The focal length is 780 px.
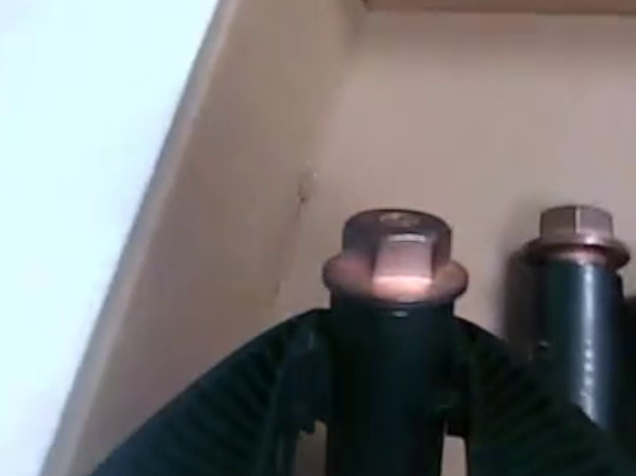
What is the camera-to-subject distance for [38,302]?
0.209m

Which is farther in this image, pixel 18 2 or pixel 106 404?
pixel 18 2

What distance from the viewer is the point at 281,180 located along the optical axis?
0.177 metres

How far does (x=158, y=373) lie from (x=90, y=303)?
68 mm

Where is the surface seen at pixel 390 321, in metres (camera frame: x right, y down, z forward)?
(0.011, 0.012, 0.115)

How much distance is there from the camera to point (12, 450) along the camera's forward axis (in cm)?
19.2

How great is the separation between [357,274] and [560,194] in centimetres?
7.3

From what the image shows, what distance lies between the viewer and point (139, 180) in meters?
0.216

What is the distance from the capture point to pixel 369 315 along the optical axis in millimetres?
115

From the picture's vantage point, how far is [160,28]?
9.43 inches

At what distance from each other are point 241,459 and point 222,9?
3.62 inches

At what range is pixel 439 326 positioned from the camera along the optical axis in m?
0.118

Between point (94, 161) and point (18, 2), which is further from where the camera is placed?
point (18, 2)

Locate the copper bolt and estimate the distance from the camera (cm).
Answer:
[397, 260], 11.6 cm

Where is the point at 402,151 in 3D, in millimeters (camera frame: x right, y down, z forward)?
(21, -21, 189)

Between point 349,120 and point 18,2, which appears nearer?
point 349,120

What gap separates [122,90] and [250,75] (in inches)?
3.29

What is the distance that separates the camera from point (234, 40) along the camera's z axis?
0.511 ft
